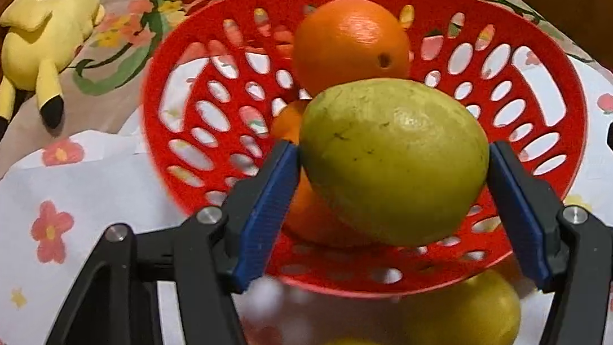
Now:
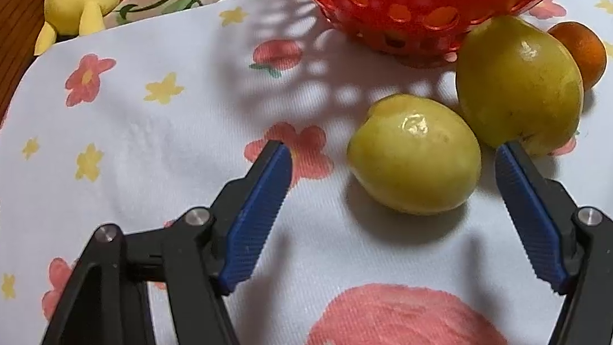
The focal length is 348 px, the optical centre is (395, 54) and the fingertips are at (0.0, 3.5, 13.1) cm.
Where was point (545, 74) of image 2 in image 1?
[482, 335]
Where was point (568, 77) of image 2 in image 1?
[504, 329]
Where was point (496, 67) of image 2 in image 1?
[439, 327]
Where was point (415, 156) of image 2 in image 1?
out of view
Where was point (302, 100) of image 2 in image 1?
[257, 296]
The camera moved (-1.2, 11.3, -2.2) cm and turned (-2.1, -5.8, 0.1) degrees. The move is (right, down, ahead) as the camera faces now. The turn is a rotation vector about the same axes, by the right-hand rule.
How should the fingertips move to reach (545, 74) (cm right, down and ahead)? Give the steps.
Match in image 1: (482, 335)
Lens distortion: too large to triangulate
Depth: about 13.6 cm
Right of the camera: about 6.3 cm
Down from the camera: about 0.8 cm
From the fingertips = (right, down, depth) - fingertips = (6.3, 0.8, 13.6) - (0.0, 3.5, 13.1) = (6.3, -2.7, 0.5) cm
Between the fingers? no
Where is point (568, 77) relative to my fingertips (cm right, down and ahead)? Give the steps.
Match in image 1: (504, 329)
Lens distortion: too large to triangulate
Depth: about 13.7 cm
Right of the camera: about 7.5 cm
Down from the camera: about 1.0 cm
From the fingertips = (right, down, depth) - fingertips = (7.5, 1.0, 13.7) - (0.0, 3.5, 13.1) = (7.5, -2.5, 0.6) cm
Between the fingers? no
